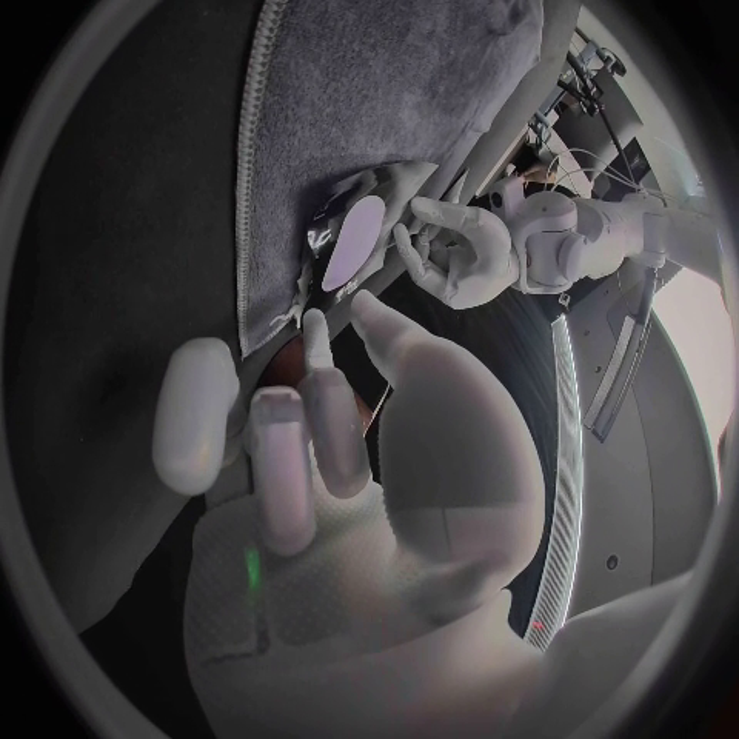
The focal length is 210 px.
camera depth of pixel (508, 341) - 1.378 m.
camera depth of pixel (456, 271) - 0.247 m.
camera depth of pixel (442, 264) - 0.269 m.
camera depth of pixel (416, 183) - 0.173 m.
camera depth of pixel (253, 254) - 0.086 m.
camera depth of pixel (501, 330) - 1.378 m.
